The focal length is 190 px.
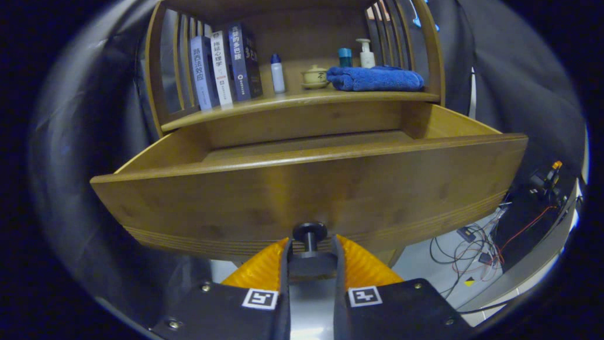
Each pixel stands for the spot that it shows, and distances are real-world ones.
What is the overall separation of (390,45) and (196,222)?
601 mm

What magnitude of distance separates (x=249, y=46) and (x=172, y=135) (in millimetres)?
361

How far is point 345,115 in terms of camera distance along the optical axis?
1.313 feet

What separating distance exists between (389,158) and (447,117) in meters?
0.233

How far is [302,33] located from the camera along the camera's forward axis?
47.6 cm

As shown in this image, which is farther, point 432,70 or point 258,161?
point 432,70

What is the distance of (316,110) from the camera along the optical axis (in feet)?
1.288

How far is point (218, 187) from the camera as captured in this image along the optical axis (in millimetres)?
132

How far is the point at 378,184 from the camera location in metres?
0.129

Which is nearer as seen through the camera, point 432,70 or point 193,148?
point 432,70

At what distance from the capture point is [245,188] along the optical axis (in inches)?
5.18

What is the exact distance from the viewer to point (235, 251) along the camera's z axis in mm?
164

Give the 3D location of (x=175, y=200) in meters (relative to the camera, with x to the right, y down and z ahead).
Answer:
(-0.113, 0.031, 0.141)

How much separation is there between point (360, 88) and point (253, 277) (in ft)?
1.138

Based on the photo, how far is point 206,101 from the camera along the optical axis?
0.422 metres

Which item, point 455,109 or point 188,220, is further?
point 455,109

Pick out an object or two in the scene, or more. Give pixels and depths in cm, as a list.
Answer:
- folded blue towel (376, 78): 29.3 cm
- lidded tea cup (315, 76): 46.4 cm
- countertop (297, 103): 27.9 cm
- small white bottle (278, 74): 47.1 cm
- pump bottle (366, 53): 44.9 cm
- wooden drawer (309, 184): 12.9 cm

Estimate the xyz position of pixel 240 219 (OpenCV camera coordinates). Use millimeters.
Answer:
(-51, 47, 147)
